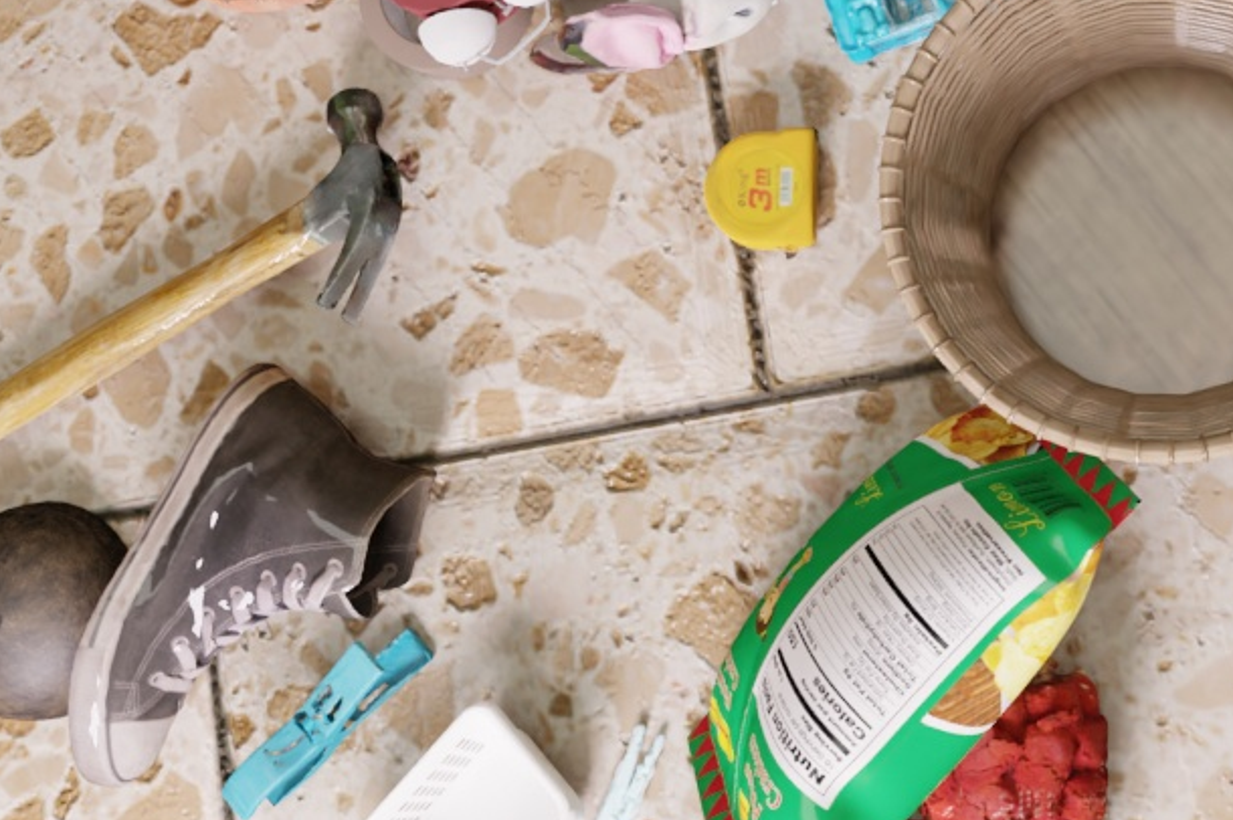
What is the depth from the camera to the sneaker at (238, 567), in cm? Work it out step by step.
Edge pixels: (345, 425), (88, 781)
Real size parallel to the image plane ≈ 23.2 cm
Size in the image = √((345 − 88)² + (781 − 425)²) = 439 px
Focal length ≈ 1850 px
Distance = focal length × real size ÷ size in the image = 1850 × 23.2 ÷ 439 = 97.8 cm
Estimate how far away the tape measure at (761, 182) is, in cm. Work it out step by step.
Edge pixels: (762, 131), (762, 251)
Real size parallel to the image plane ≈ 6.3 cm
Size in the image = 251 − 131 = 120 px
Distance = focal length × real size ÷ size in the image = 1850 × 6.3 ÷ 120 = 97.1 cm
